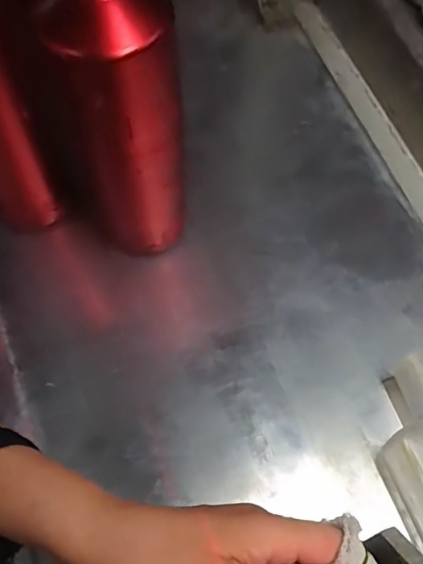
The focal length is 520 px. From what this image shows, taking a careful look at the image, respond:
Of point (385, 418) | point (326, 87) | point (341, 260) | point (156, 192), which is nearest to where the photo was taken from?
point (385, 418)

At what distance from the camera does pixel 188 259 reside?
492mm

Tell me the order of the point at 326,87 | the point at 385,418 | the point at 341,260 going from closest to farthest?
the point at 385,418 → the point at 341,260 → the point at 326,87

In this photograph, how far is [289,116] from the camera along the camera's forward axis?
24.72 inches

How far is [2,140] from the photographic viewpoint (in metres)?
0.444

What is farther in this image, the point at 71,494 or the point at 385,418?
the point at 385,418

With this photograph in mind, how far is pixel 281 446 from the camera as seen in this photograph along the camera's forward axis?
38.6 centimetres

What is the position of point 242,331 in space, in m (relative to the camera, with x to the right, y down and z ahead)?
(0.026, 0.045, 0.445)

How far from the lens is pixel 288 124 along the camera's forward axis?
0.616 meters

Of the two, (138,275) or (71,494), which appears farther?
(138,275)

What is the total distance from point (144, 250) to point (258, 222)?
110 mm

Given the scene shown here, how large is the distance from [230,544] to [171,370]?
21.9 cm

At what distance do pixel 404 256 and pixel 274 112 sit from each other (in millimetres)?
240

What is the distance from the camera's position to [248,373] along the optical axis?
16.69 inches

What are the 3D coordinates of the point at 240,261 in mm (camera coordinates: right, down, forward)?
(26, -12, 486)

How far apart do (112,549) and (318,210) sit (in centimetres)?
39.3

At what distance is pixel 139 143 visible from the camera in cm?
40.0

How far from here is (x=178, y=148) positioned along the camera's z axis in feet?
1.583

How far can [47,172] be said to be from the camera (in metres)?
0.520

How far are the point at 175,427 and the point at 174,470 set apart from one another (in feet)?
0.112

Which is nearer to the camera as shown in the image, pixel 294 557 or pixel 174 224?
pixel 294 557

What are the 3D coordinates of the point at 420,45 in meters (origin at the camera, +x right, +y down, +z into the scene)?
(0.209, -0.220, 0.594)

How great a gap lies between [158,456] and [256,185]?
28.6cm
